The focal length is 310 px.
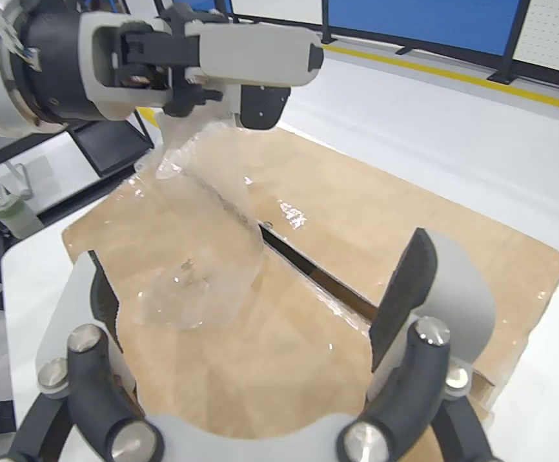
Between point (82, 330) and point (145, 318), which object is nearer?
point (82, 330)

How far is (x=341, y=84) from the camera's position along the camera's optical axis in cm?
218.1

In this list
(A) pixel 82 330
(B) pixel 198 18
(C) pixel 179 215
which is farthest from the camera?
(C) pixel 179 215

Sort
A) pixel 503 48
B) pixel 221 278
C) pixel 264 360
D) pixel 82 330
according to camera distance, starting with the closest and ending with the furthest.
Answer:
pixel 82 330, pixel 264 360, pixel 221 278, pixel 503 48

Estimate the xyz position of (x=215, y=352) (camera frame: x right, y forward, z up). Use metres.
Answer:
(-0.037, 0.172, -0.068)

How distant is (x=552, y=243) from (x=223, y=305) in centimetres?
139.5

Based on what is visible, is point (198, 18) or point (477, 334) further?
point (198, 18)

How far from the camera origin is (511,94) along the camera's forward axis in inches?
71.43

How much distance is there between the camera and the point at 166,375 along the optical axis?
0.17 m

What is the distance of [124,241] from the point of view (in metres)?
0.24

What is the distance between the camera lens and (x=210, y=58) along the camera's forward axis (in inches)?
4.89

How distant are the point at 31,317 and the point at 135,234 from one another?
0.30m

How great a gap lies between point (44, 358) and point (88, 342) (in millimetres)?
14

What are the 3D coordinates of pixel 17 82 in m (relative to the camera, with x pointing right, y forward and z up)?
(-0.136, 0.147, 0.076)

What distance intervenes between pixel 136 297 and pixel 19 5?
180 millimetres

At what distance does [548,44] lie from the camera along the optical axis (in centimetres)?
168.7

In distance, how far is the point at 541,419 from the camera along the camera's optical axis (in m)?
0.27

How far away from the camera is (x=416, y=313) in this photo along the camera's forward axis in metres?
0.08

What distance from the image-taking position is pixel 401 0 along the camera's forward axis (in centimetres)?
211.3

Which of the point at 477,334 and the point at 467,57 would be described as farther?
the point at 467,57

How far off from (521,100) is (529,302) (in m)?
2.16

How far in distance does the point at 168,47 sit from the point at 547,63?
2447 mm

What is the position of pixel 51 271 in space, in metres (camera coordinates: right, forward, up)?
(-0.349, 0.452, -0.066)
